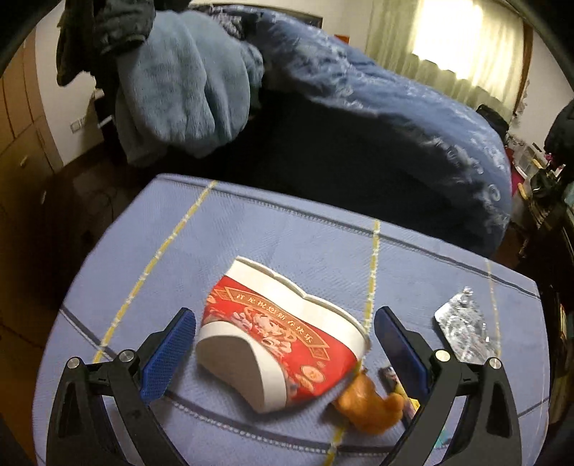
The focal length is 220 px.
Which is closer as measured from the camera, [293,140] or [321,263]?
[321,263]

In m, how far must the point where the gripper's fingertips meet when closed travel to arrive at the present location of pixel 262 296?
0.02

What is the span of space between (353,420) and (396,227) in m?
0.17

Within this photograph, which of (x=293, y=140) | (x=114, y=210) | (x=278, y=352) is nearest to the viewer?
(x=278, y=352)

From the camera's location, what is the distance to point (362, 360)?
11.7cm

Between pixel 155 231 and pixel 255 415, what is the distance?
156 mm

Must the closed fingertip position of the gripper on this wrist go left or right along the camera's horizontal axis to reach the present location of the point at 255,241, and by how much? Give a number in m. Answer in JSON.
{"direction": "left", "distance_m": 0.021}

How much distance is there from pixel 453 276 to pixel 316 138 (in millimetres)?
407

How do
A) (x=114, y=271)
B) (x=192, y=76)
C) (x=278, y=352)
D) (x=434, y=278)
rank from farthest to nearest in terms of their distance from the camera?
(x=192, y=76)
(x=434, y=278)
(x=114, y=271)
(x=278, y=352)

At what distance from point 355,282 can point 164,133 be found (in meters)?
0.36

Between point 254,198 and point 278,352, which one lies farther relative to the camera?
point 254,198

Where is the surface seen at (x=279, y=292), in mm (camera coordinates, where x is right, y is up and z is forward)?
(-2, -26, 123)

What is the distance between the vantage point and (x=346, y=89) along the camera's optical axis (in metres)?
0.36

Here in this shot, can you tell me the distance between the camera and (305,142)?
47.8 cm

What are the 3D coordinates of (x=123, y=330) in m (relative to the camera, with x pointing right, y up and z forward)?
(-0.107, -0.056, 0.111)

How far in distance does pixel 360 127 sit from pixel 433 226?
0.777 ft

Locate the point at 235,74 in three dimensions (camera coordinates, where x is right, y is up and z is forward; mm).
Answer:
(-101, 361, 346)

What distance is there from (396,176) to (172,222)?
0.38 metres

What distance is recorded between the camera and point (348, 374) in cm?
11.1

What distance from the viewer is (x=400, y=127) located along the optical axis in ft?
1.02

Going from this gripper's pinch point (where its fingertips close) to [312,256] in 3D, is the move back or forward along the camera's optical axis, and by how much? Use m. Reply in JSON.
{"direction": "forward", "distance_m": 0.031}

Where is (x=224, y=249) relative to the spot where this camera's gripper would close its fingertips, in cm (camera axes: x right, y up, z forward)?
(-4.3, 3.2, 2.8)

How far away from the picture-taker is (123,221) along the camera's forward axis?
0.17m

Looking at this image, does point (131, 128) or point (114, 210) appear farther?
point (114, 210)

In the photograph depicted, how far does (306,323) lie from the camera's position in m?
0.11

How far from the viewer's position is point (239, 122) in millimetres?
407

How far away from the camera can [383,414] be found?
0.08 m
